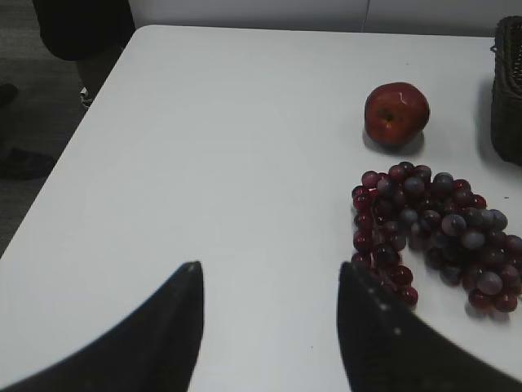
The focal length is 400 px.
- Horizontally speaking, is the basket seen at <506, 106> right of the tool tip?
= yes
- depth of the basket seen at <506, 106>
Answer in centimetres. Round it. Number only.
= 42
